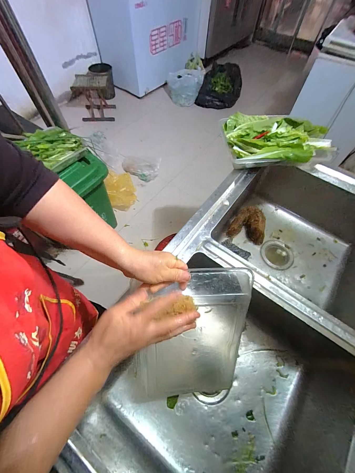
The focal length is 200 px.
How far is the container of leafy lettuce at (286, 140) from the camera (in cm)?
63.9
